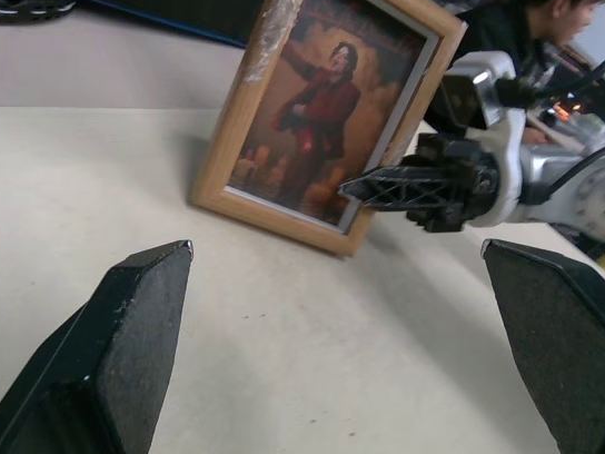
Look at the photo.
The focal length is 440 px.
(1) For the surface at <116, 213> and the surface at <447, 201>, which is farther from the camera? Reply in plain English.
Solution: The surface at <447, 201> is the more distant one.
(2) Please report the distance between the lens and the surface at <372, 66>. Reply in plain English.
Solution: That's 26.8 centimetres.
(3) Which is the more distant of the surface at <460, 282> and the surface at <457, 163>? Reply in plain English.
Solution: Farther: the surface at <460, 282>
(4) Give the depth of the surface at <505, 144> relative to the camera. Reply in plain English.
Solution: 28.6 centimetres or so.
(5) What distance is the surface at <305, 408> from the camera at? Reply in plain English.
Solution: Its depth is about 20.2 centimetres.
(6) What's the distance between the surface at <116, 213> and the surface at <505, 144>? Reply in plain English.
Solution: Estimated: 24.2 centimetres.
